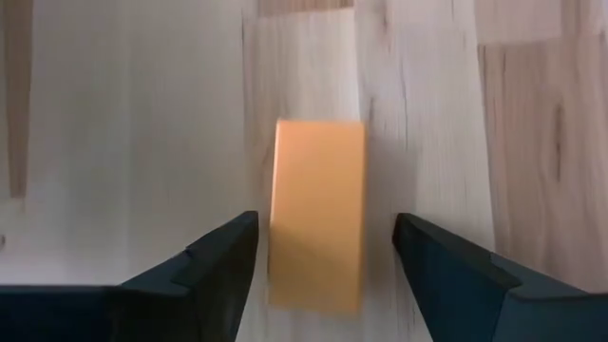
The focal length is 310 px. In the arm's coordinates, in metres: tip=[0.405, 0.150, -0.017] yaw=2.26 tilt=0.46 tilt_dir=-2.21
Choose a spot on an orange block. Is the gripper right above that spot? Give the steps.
Orange block: pixel (317, 214)
Going straight down, the gripper lands at: (334, 227)
Gap right in the image ≈ -0.004 m
Gap up in the image ≈ 0.005 m
Image right, in the arm's axes = (cos(yaw), sin(yaw)) = (cos(2.26), sin(2.26)) = (-0.636, 0.772)
Image up, in the arm's axes = (-sin(yaw), cos(yaw)) = (-0.772, -0.636)
Move = gap right × image right + gap up × image up = -0.004 × (-0.636, 0.772) + 0.005 × (-0.772, -0.636) = (-0.001, -0.006) m
Goal = tip + move = (0.405, 0.150) + (-0.001, -0.006) = (0.404, 0.144) m
Distance to move = √((-0.001)² + (-0.006)²) = 0.006 m
Lined up (within 0.02 m)? 0.006 < 0.02, so yes
